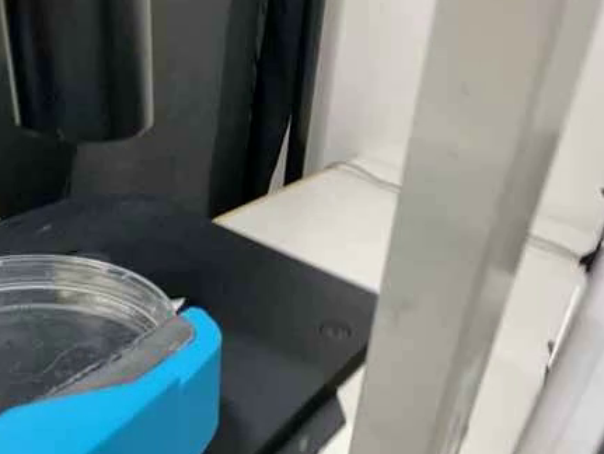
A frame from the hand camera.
Operator: How much distance separates the camera from pixel <360, 132>? No need to be exact.
Robot: Approximately 1.07 m.
Operator: How far back from the lens is pixel <163, 213>? No need to be exact.
Robot: I'd estimate 0.36 m.
Operator: Quick sanity check: pixel <491, 269> more than 0.06 m out from the camera? Yes or no?
Robot: Yes.
